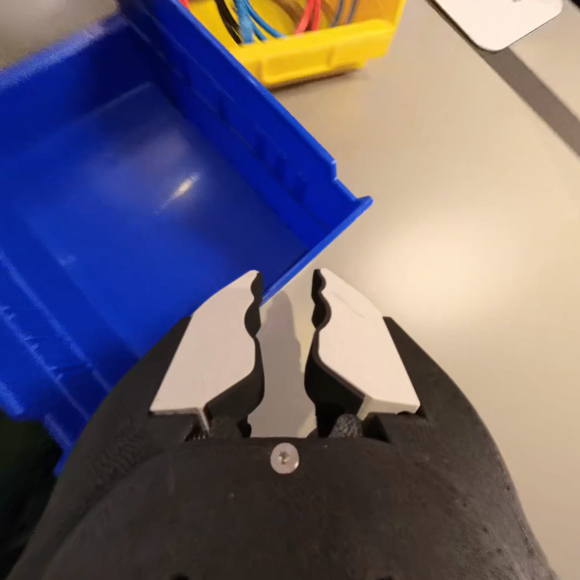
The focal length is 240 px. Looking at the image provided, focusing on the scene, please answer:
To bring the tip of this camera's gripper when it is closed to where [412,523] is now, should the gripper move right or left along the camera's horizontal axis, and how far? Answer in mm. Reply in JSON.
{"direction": "right", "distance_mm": 22}

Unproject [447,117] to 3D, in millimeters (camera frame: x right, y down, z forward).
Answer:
(190, -209, 293)

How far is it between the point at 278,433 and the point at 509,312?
265 millimetres

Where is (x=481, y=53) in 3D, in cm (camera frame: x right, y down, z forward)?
(24.9, -30.7, 31.6)

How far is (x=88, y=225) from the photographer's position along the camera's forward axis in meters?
0.230

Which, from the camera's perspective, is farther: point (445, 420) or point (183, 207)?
point (183, 207)

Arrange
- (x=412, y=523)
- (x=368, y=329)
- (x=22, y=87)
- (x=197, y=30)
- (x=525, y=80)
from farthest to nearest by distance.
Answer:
(x=525, y=80), (x=22, y=87), (x=197, y=30), (x=368, y=329), (x=412, y=523)

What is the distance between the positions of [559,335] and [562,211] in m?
0.145

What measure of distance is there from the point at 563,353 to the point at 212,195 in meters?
0.396

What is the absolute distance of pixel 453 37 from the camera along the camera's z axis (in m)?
0.317

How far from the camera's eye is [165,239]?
0.770ft

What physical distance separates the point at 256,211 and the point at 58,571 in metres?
0.243

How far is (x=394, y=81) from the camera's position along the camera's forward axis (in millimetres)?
296

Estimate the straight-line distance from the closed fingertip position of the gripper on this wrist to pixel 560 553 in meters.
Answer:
0.353

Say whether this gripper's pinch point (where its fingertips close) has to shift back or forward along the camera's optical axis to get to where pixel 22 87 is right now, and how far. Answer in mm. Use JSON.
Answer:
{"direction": "forward", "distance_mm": 60}

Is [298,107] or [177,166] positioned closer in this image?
[177,166]

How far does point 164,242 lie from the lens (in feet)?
0.768

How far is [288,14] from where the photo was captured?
299mm

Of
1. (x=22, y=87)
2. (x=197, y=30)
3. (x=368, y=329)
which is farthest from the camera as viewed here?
(x=22, y=87)

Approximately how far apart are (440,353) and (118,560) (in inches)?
10.66

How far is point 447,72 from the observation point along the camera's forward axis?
306 millimetres

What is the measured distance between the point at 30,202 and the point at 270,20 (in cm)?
33.6

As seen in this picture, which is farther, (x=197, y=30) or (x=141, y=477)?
(x=197, y=30)

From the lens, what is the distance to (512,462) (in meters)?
0.229

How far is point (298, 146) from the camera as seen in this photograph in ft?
0.531

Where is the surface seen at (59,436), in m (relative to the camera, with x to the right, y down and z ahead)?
(-0.129, 0.082, 0.137)

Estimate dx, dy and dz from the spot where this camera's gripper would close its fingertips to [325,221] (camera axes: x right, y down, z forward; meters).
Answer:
(0.029, -0.046, 0.048)
